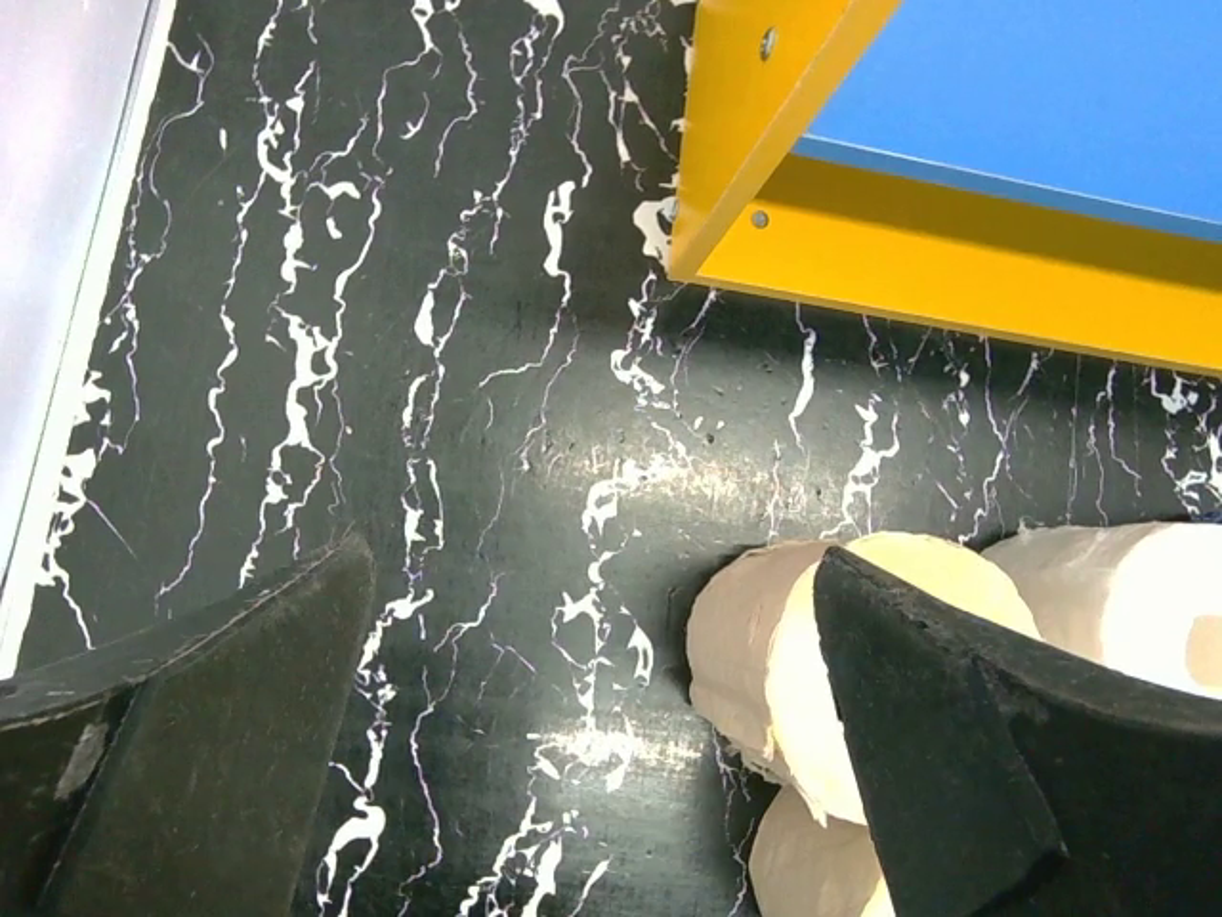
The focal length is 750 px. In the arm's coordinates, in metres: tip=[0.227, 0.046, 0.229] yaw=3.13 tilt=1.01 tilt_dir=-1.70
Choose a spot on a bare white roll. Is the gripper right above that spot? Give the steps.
Bare white roll: pixel (1121, 597)
Going straight down, the gripper lands at: (515, 556)
Offset right in the image: about 0.234 m
Offset up in the image: about -0.014 m
Image right, in the arm's axes = (cos(yaw), sin(yaw)) = (cos(3.13), sin(3.13)) = (-1.000, 0.012)
Image up, in the arm's axes = (-sin(yaw), cos(yaw)) = (-0.012, -1.000)
Move = offset right * image right + offset up * image up = 0.234 * (-1.000, 0.012) + (-0.014) * (-0.012, -1.000) = (-0.234, 0.017) m
Goal = tip + move = (0.227, 0.046) + (-0.234, 0.017) = (-0.007, 0.063) m
Distance to move = sqrt((-0.234)^2 + 0.017^2) = 0.235 m
Lined up (within 0.02 m)? 0.235 >= 0.02, so no
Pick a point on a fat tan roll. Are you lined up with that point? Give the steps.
Fat tan roll: pixel (760, 688)
Going straight down, the gripper lands at: (515, 556)
Offset right in the image: about 0.084 m
Offset up in the image: about -0.047 m
Image right, in the arm's axes = (cos(yaw), sin(yaw)) = (cos(3.13), sin(3.13)) = (-1.000, 0.012)
Image up, in the arm's axes = (-sin(yaw), cos(yaw)) = (-0.012, -1.000)
Move = offset right * image right + offset up * image up = 0.084 * (-1.000, 0.012) + (-0.047) * (-0.012, -1.000) = (-0.083, 0.048) m
Goal = tip + move = (0.227, 0.046) + (-0.083, 0.048) = (0.144, 0.094) m
Distance to move = sqrt((-0.083)^2 + 0.048^2) = 0.096 m
Lined up (within 0.02 m)? 0.096 >= 0.02, so no
